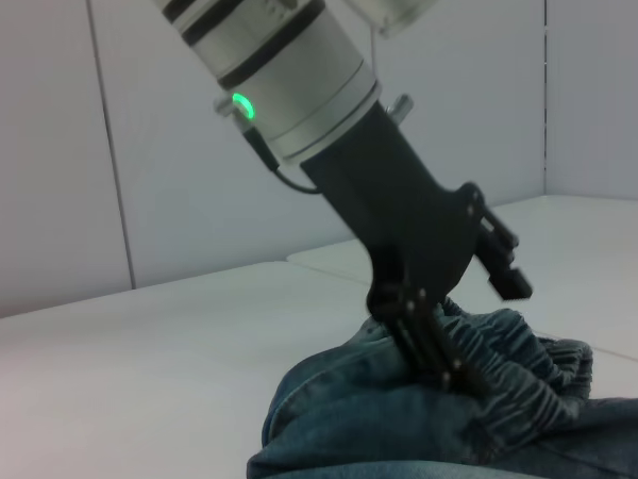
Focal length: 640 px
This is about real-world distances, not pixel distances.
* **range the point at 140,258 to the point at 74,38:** 0.258 m
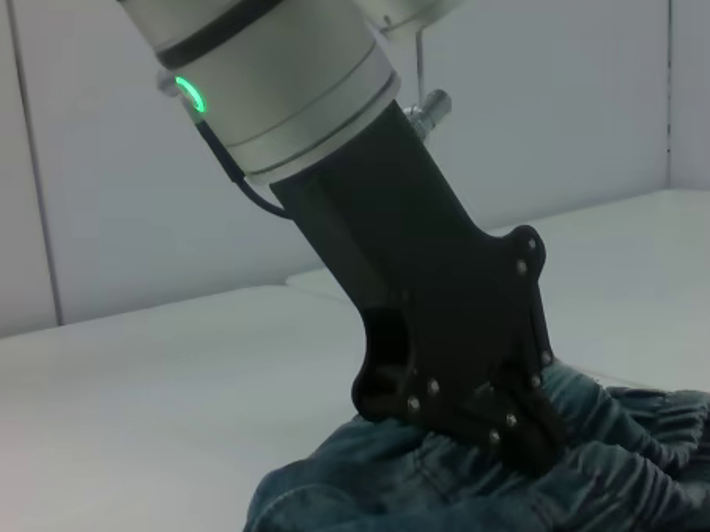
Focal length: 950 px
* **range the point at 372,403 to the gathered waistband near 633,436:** 0.112 m
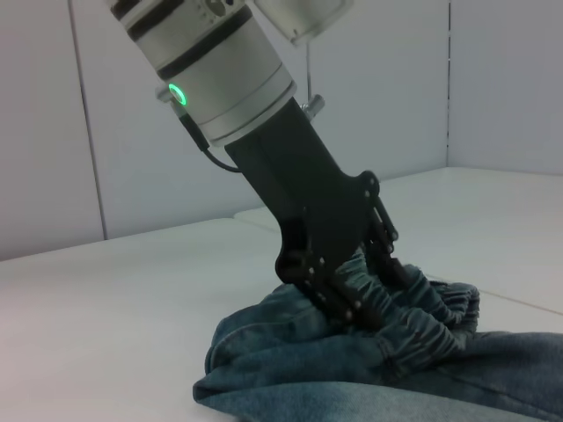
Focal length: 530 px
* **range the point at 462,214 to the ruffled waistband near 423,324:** 0.505 m
